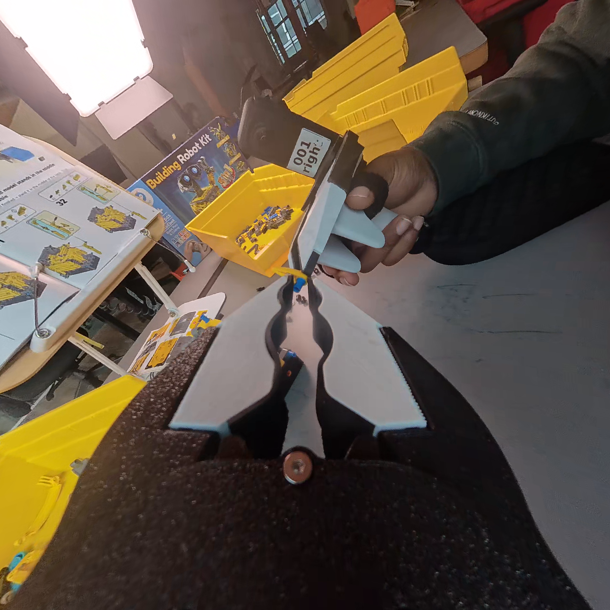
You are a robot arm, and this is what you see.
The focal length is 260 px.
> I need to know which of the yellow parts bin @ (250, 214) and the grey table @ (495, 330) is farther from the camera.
the yellow parts bin
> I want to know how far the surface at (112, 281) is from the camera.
36.3 centimeters
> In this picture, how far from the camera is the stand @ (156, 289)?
47.2 centimeters
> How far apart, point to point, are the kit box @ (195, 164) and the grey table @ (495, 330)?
71.0 centimeters
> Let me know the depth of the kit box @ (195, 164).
63.7 centimeters
